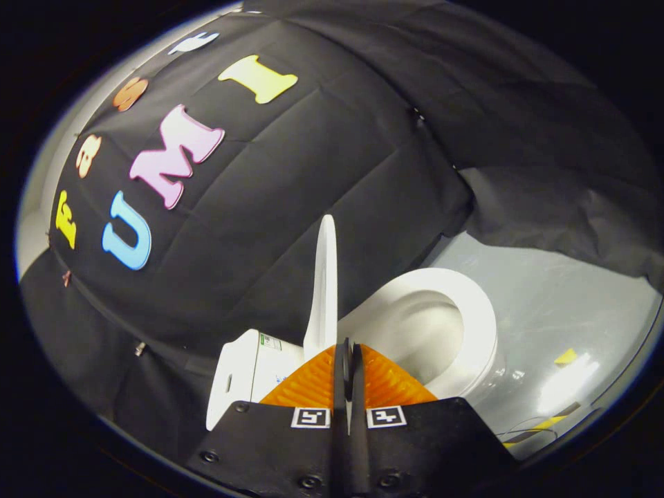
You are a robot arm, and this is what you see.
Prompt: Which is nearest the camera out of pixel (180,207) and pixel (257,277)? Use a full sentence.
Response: Between pixel (180,207) and pixel (257,277), the one closer to the camera is pixel (180,207).

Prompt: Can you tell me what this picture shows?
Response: A wide-angle view over a gripper with orange fingers shows a white toilet on a grey floor, with black sheeting and colourful letters behind it.

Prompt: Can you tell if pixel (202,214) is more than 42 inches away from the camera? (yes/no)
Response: No

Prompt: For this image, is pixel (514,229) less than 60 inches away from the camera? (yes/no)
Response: Yes

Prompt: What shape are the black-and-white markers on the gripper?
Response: They are roughly square, with a pattern inside each one.

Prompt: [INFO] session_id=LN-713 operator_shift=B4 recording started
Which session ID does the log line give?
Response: LN-713

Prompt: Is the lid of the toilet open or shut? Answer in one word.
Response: Open

